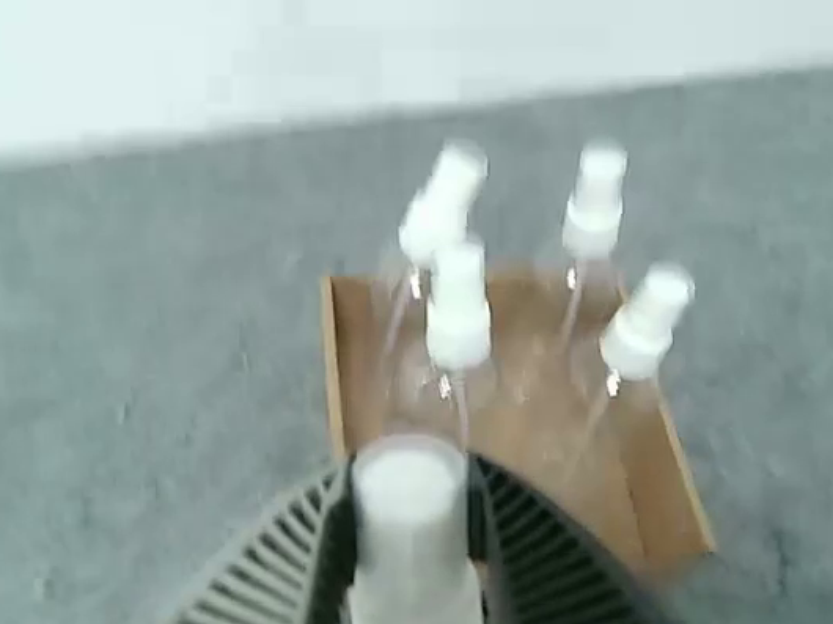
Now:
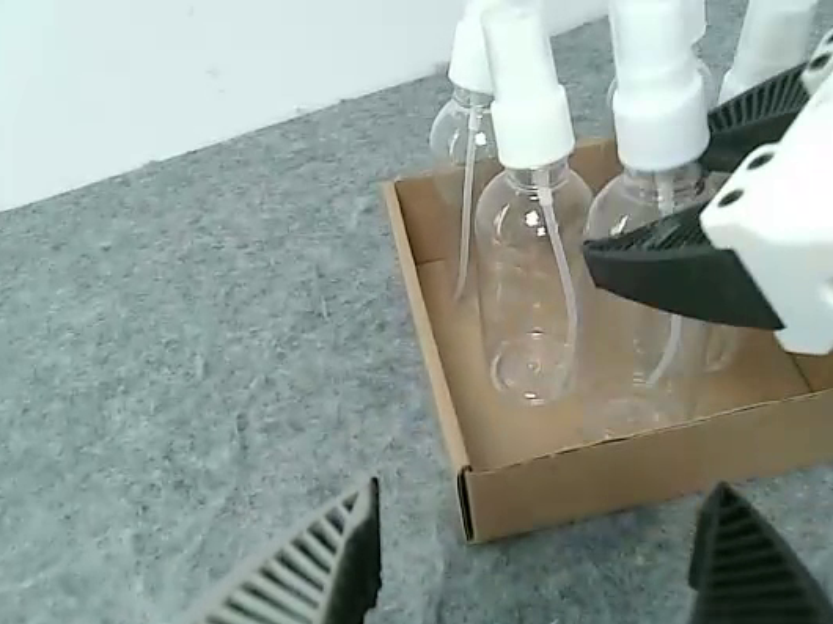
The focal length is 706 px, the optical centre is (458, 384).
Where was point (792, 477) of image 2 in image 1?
hidden
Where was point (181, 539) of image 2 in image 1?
[88, 584]
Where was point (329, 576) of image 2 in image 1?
on the gripper
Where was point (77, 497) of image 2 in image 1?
out of view
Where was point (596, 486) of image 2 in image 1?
hidden
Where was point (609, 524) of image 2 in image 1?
hidden
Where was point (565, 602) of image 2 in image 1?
out of view
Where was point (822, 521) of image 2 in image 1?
out of view
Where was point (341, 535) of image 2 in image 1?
on the gripper
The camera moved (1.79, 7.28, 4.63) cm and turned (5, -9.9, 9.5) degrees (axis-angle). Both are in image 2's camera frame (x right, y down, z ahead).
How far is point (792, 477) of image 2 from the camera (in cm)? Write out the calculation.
Match in image 1: hidden, so can't triangulate
Depth by eye ≈ 25.7 cm
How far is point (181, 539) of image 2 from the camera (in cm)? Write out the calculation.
Match in image 1: (88, 584)
Lens distortion: small
With the camera's turn undone = (88, 584) rotated by (-5, 9.9, -9.5) degrees = (263, 683)
Shift in y = 683 - 539 = 144 px
Pixels from centre = 683 - 384 = 299 px
Depth = (focal length · move down - pixels from centre · move ahead) / shift = (706 · 7.28 - 299 · 4.63) / 144 = (5139.68 - 1384.37) / 144 = 3755.31 / 144 = 26.1 cm
